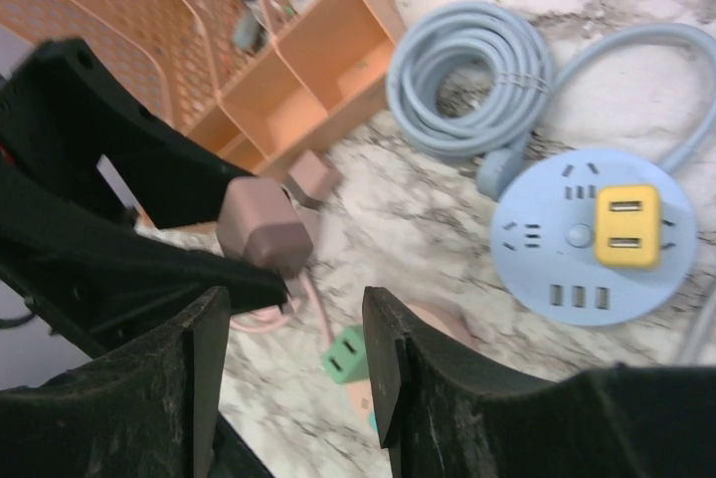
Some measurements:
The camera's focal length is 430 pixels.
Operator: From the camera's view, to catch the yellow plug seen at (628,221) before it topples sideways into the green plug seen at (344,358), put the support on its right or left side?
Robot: left
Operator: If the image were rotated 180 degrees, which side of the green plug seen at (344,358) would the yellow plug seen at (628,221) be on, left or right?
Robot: left
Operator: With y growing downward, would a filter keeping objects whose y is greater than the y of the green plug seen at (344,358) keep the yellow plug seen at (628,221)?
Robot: no
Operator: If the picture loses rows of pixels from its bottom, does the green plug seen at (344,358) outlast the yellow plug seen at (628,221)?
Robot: no
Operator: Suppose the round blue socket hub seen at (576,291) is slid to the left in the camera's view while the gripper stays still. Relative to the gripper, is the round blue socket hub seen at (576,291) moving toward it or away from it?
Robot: toward it
